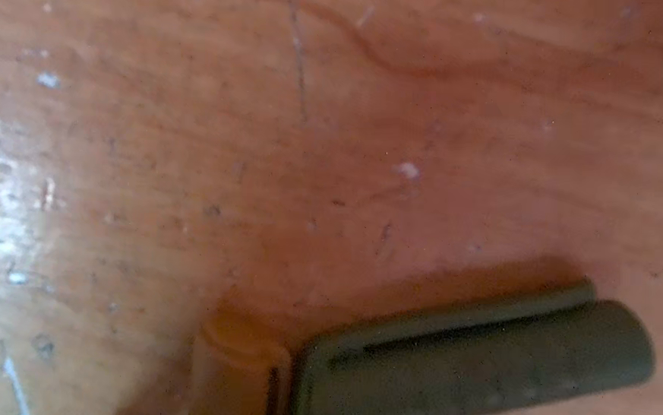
What's the range from the camera to pixel (184, 163) in centimeters? Round it. Answer: 7 cm, roughly.
Estimate the camera's range to pixel (65, 155). I need it in centimeters. Round it. Answer: The depth is 7 cm.
Pixel (630, 312) farther than pixel (7, 319) by in centimeters? Round it. Answer: Pixel (630, 312) sits 2 cm further back.
How far is it from pixel (164, 293) over to pixel (184, 163) in centimeters? Round it. Answer: Roughly 2 cm.
